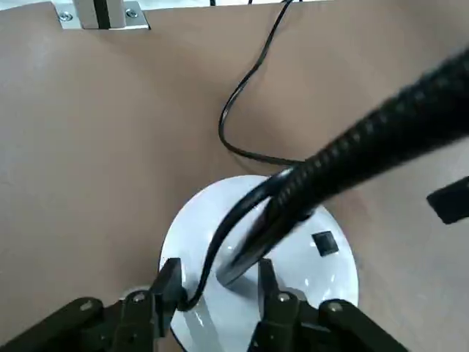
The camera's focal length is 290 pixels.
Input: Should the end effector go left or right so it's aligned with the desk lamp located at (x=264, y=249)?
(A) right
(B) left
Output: (A)
